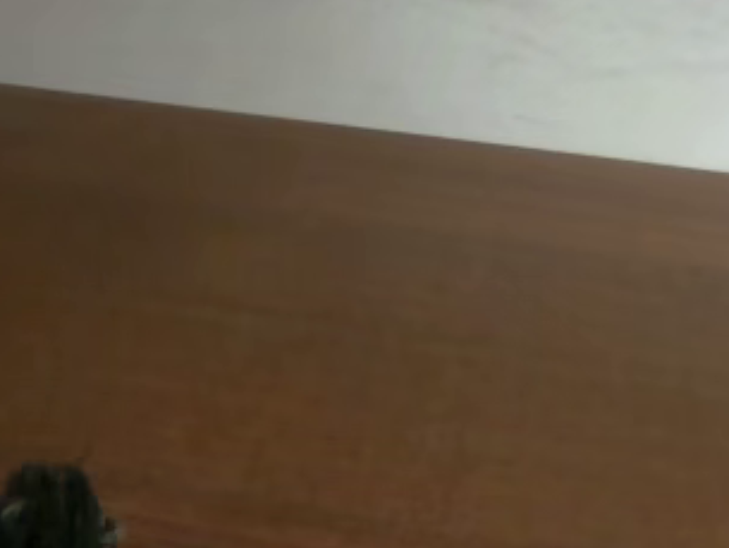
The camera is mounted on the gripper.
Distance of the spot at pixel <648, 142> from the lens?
It's about 58.3 centimeters away.
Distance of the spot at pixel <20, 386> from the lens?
It's about 38.5 centimeters away.
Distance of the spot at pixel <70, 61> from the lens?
It's about 69.9 centimeters away.
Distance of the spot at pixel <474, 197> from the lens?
It's about 54.1 centimeters away.
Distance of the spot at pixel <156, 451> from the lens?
It's about 34.8 centimeters away.
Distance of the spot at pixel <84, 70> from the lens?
It's about 69.9 centimeters away.
